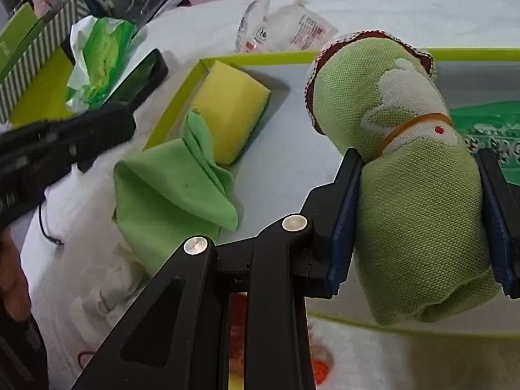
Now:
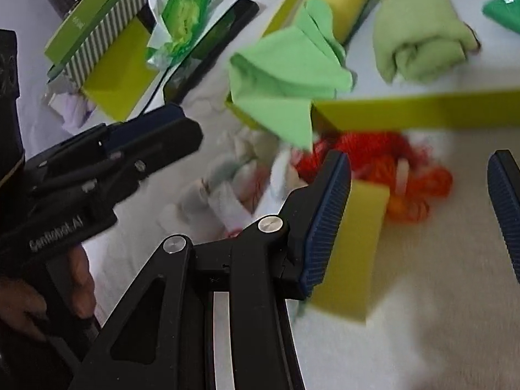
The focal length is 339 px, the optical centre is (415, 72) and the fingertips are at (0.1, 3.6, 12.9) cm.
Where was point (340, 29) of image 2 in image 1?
[226, 152]
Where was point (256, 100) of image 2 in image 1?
[140, 224]
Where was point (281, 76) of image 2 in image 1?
[165, 195]
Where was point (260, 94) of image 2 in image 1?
[144, 216]
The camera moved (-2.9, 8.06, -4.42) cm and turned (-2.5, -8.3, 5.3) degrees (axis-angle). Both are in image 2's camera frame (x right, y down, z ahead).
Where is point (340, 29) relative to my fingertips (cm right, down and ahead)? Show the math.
Match in image 1: (226, 152)
Lens distortion: too large to triangulate
Depth by eye ≈ 24.2 cm
Right of the camera = (x - centre x) × depth / focal length = (340 - 415) × 24.2 / 339 = -5.4 cm
Down from the camera = (y - centre y) × depth / focal length = (29 - 72) × 24.2 / 339 = -3.1 cm
Offset = (right, down, depth) - fingertips = (-5.4, -3.1, 24.2) - (0.1, 3.6, 12.9) = (-5.5, -6.7, 11.3) cm
Between the fingers? no
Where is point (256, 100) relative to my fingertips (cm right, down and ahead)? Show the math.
Match in image 1: (140, 224)
Lens distortion: too large to triangulate
Depth by eye ≈ 19.1 cm
Right of the camera ≈ -9.8 cm
Down from the camera ≈ 1.7 cm
Offset = (right, down, depth) - fingertips = (-9.8, 1.7, 19.1) - (0.1, 3.6, 12.9) = (-9.9, -1.9, 6.2) cm
Between the fingers? no
